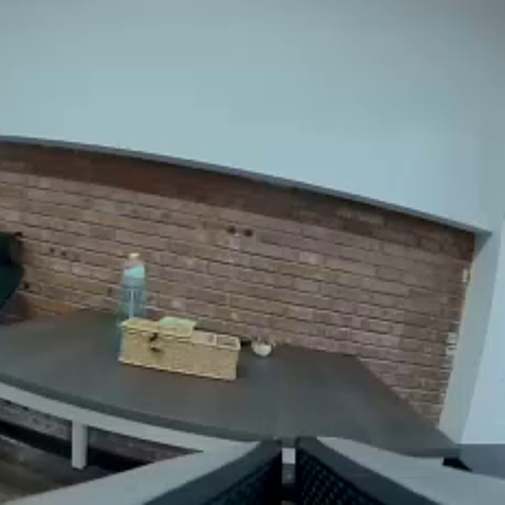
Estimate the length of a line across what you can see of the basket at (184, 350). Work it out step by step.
Real span ≈ 30.9 cm
Opposite edges: (121, 339), (237, 359)
Span in the image = √((237 − 121)² + (359 − 339)²) = 118 px
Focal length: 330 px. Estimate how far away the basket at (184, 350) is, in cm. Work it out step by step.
Distance from the camera = focal length × real span / span in the image = 330 × 30.9 / 118 = 86.4 cm
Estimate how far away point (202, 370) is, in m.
0.835
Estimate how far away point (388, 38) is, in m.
1.315
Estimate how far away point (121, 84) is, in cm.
118.4
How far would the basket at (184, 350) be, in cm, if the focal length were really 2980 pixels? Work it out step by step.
Distance from the camera = focal length × real span / span in the image = 2980 × 30.9 / 118 = 780.4 cm
